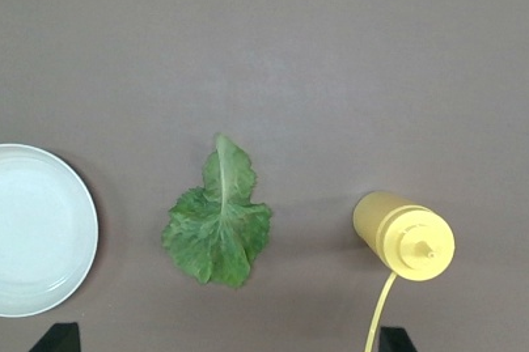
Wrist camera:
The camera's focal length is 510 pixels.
**Grasp planning: width of the lettuce leaf (mm)?**
To fit around the lettuce leaf, the fingers should spread 112 mm.

**For the log: distance between the lettuce leaf seen at [219, 224] and the yellow bottle seen at [405, 236] (mm)?**
The Euclidean distance from the lettuce leaf to the yellow bottle measures 230 mm.

**From the camera, how far is the pale plate (mm)?**
The pale plate lies at roughly 592 mm from the camera.

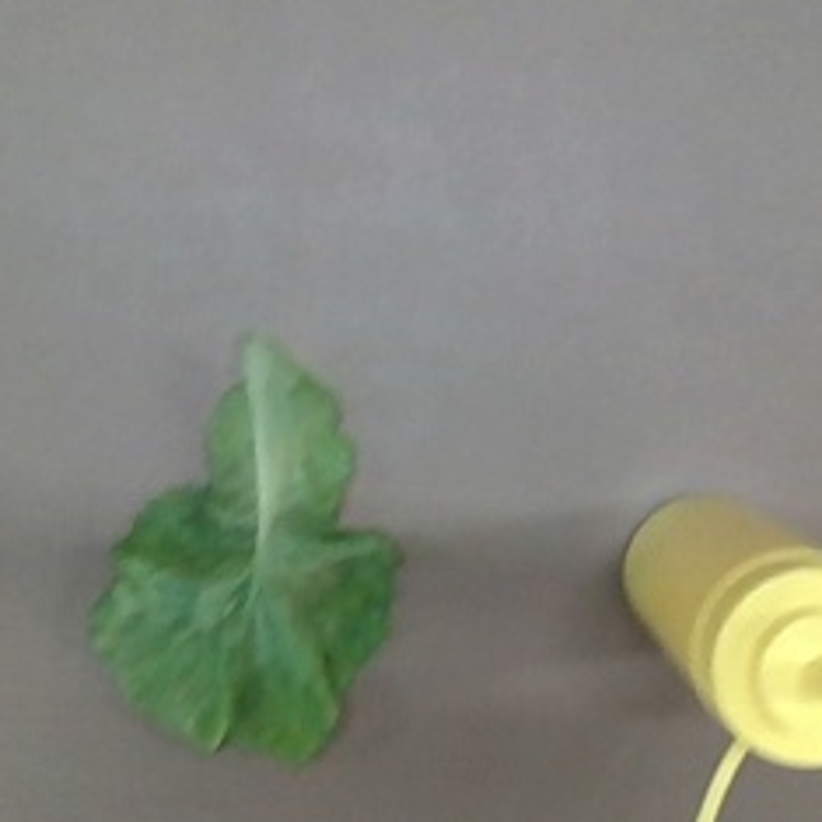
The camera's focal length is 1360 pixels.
**Grasp planning: width of the lettuce (mm)?**
To fit around the lettuce, the fingers should spread 111 mm.

**For the log: distance between the lettuce seen at [243, 578] and the mustard bottle seen at [774, 634] (mm)?**
The Euclidean distance from the lettuce to the mustard bottle measures 231 mm.

**From the camera, how far is the mustard bottle (mm)?**
The mustard bottle lies at roughly 404 mm from the camera.

